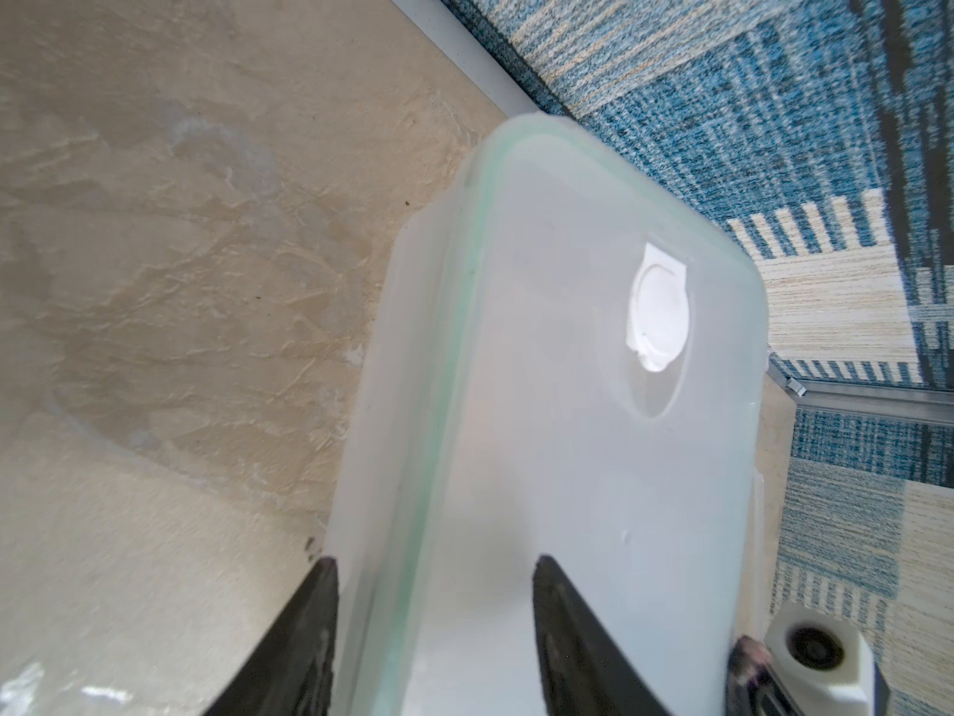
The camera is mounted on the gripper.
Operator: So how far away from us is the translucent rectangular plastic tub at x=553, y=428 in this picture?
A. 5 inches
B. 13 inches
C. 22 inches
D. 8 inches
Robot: A.
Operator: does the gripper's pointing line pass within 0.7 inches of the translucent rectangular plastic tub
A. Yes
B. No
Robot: B.
